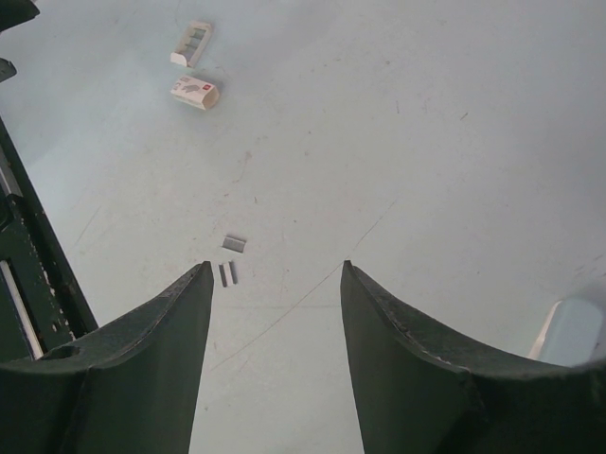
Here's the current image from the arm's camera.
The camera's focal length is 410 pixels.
**Hey, which is nearer the camera, point (204, 180) or point (472, 269)?**
point (472, 269)

**Would point (365, 30) be farther from the viewpoint than point (475, 198)? (yes/no)**
yes

**How far is point (421, 206) from where the picture was taken? A rough figure will do.**
0.41 metres

**Of point (495, 357) and point (123, 70), which has the smaller depth?**
point (495, 357)

**Based on this photo, what's the distance between point (472, 269) and point (123, 70)? A rough figure will do.**
0.52 metres

